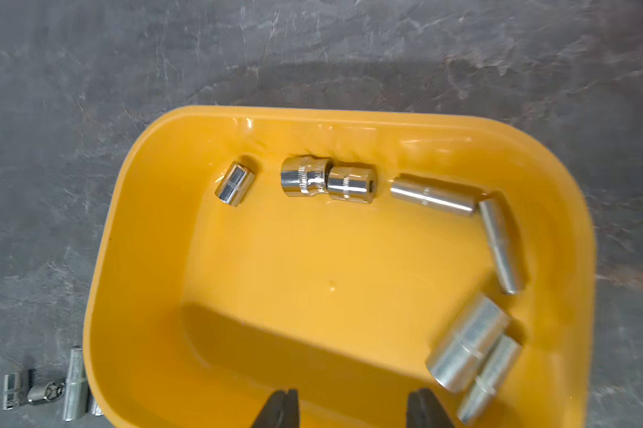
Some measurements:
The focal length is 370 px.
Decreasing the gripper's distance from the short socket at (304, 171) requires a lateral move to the left.
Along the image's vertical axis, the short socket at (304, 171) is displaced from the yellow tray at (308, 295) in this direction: up.
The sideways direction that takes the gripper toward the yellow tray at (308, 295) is left.
